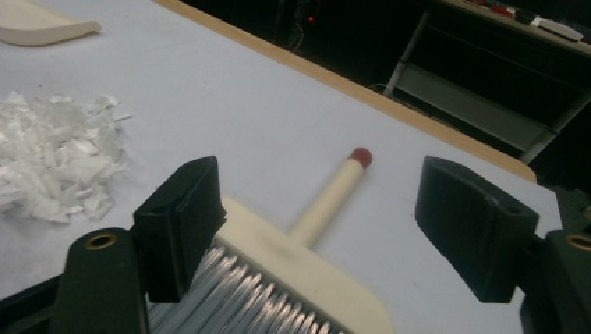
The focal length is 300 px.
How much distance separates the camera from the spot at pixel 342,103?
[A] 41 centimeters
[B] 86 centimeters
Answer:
[A] 41 centimeters
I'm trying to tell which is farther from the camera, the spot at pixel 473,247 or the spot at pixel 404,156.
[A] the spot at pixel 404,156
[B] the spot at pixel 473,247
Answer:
[A] the spot at pixel 404,156
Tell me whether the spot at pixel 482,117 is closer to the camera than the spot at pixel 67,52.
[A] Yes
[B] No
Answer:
[B] No
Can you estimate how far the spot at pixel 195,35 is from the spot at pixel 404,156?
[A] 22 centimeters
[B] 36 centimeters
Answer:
[B] 36 centimeters
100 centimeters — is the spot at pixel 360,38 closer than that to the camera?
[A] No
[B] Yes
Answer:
[A] No
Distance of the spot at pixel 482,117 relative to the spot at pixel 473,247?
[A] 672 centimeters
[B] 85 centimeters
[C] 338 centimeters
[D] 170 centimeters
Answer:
[D] 170 centimeters
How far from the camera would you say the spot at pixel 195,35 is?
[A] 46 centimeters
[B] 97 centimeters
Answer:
[A] 46 centimeters
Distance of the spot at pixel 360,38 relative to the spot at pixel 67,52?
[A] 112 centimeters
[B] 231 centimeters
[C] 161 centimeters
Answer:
[C] 161 centimeters
